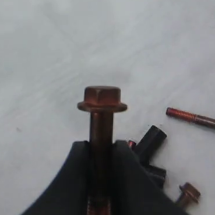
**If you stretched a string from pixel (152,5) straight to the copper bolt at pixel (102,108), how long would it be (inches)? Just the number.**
10.0

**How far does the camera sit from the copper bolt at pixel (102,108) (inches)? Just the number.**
4.1

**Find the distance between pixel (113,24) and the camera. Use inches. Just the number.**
12.9

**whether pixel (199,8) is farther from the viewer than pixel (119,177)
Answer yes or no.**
yes

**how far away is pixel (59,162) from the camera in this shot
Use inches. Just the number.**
12.2

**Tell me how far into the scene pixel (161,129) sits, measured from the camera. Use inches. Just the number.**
11.7

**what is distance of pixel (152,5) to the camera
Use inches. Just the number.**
12.8

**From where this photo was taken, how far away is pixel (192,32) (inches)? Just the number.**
12.2

